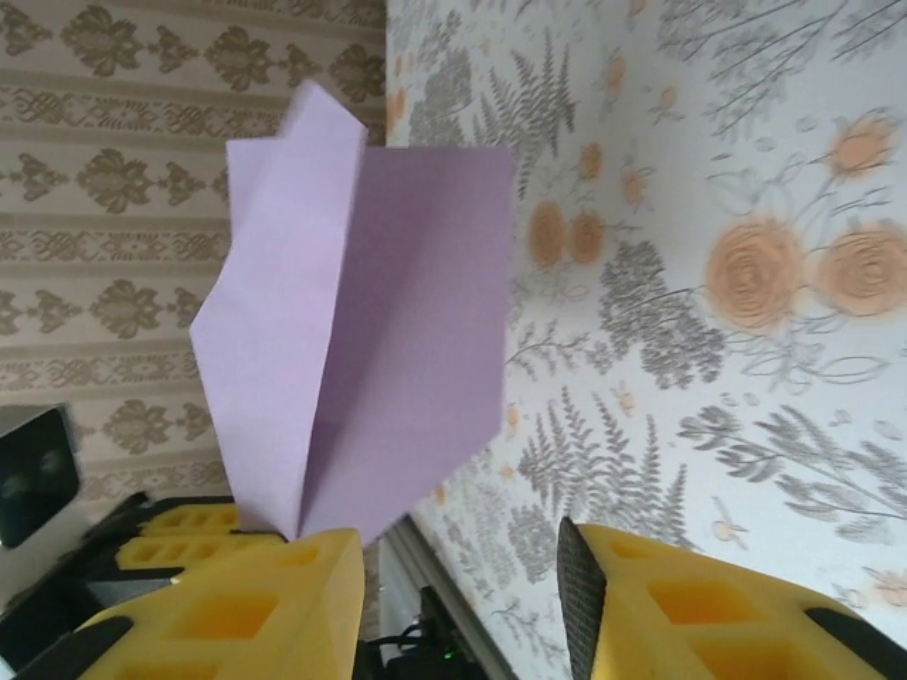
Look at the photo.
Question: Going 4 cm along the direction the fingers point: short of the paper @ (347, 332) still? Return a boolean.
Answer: True

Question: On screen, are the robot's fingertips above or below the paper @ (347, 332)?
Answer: Below

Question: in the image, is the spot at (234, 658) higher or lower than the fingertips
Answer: Lower

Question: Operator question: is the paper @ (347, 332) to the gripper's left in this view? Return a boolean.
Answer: True

